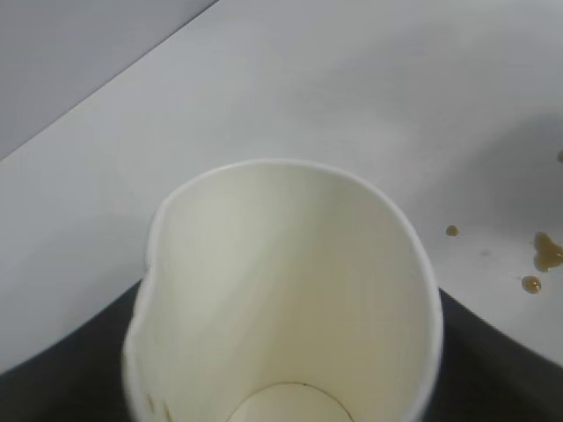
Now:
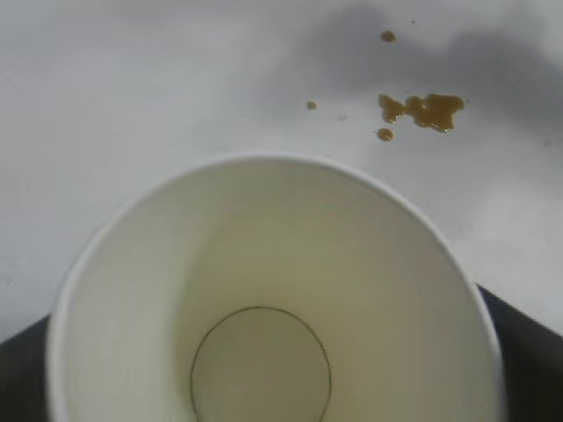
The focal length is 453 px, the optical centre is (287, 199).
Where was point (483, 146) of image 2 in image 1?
out of view
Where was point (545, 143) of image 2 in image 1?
out of view
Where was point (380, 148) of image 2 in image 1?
[523, 300]
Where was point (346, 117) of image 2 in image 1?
[490, 253]
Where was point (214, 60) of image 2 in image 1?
[362, 163]
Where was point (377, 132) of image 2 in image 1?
[523, 279]
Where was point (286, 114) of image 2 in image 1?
[422, 237]
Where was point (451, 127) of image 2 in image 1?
out of view
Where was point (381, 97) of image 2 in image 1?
[538, 236]
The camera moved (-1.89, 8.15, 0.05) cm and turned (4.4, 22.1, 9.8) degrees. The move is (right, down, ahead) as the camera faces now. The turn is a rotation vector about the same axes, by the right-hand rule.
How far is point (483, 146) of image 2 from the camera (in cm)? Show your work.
Match in image 1: out of view, so can't triangulate
Depth ≈ 24.8 cm
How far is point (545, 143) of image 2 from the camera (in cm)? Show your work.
Match in image 1: out of view, so can't triangulate
Depth ≈ 25.1 cm
